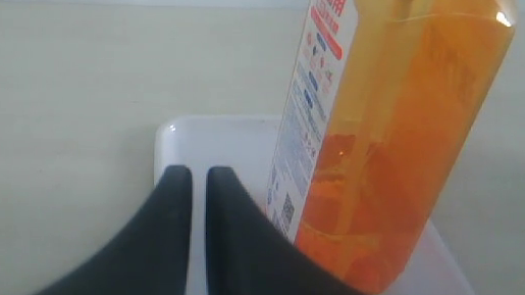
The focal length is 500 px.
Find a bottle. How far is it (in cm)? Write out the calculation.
Location: (403, 119)
Opposite edges: (305, 25), (479, 107)
Span in pixels = √((479 - 305)² + (107 - 25)²) = 192 px
True span ≈ 9.7 cm
Depth = focal length · true span / span in pixels = 500 · 9.7 / 192 = 25.3 cm
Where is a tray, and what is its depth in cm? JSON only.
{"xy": [219, 140], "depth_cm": 43.4}
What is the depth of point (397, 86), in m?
0.235
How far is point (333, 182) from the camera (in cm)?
27.1
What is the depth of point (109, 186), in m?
0.383
